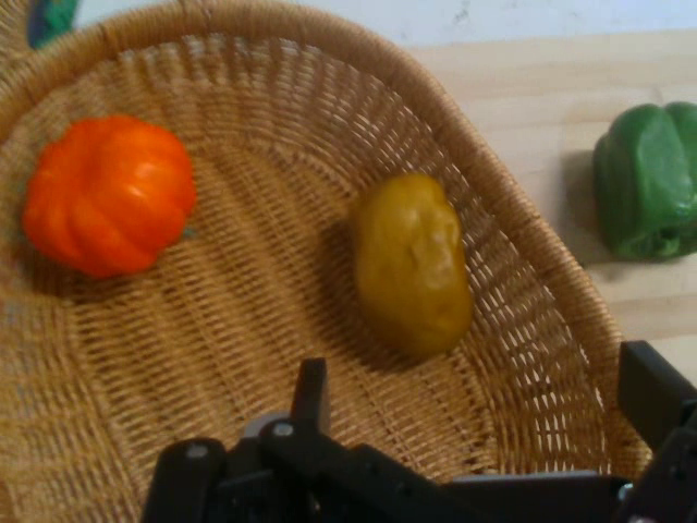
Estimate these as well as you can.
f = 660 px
[request] After a horizontal flip of the picture, would the smooth potato sit further to the left or right than the ribbed orange tomato at (x=106, y=194)?
[reply] left
[request] To keep a napkin apart from the ribbed orange tomato at (x=106, y=194), which side of the photo, left or right, should it be placed on?
[reply] right
